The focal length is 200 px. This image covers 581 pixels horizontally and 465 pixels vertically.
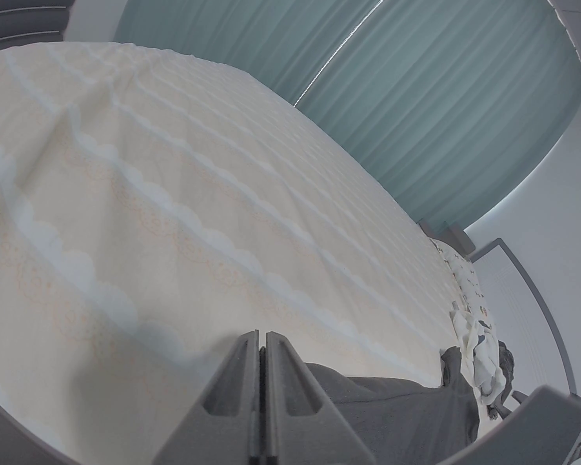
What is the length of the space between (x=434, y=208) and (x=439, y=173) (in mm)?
312

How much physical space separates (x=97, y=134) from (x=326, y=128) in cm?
137.2

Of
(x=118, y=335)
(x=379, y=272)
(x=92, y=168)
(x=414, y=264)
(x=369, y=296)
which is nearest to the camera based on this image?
(x=118, y=335)

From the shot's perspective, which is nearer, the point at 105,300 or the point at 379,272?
the point at 105,300

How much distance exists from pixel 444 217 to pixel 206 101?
1929 millimetres

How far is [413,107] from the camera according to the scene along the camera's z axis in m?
1.097

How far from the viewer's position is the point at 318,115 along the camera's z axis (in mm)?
1229

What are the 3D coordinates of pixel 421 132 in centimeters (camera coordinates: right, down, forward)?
(89.8, -65.9, 118.0)

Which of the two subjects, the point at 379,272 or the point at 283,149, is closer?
the point at 379,272

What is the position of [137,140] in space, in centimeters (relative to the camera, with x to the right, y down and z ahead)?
(-13.5, -8.4, 14.1)

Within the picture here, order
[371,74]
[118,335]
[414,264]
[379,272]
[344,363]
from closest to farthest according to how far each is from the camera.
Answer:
[118,335] < [344,363] < [379,272] < [414,264] < [371,74]

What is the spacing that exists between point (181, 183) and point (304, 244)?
13.3 cm

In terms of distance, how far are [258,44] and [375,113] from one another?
0.867 meters

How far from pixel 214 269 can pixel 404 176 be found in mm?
1607

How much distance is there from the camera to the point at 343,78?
1071mm

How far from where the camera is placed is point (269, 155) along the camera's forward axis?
30.1 centimetres

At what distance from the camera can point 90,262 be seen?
0.074 m

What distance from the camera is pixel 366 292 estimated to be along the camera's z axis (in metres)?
0.244

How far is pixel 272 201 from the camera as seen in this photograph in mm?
222

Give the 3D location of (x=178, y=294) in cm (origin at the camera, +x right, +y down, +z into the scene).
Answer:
(-6.2, 3.5, 10.0)

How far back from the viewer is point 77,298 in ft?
0.200

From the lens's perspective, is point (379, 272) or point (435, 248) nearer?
point (379, 272)

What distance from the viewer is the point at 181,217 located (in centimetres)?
13.1
